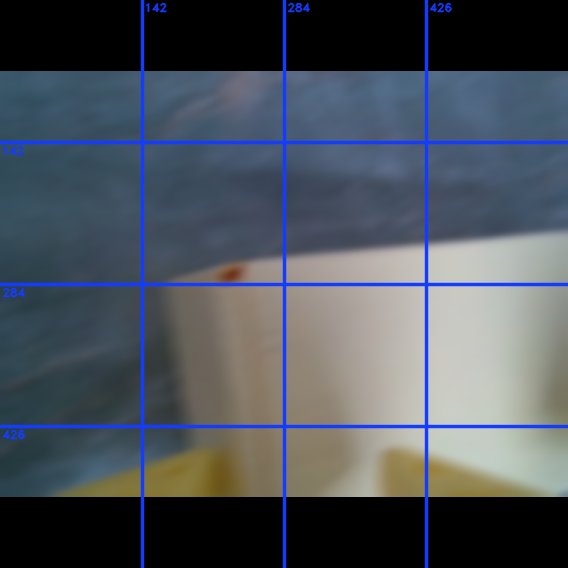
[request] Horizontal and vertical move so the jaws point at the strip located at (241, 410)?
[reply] Left: 13 mm, up: 17 mm
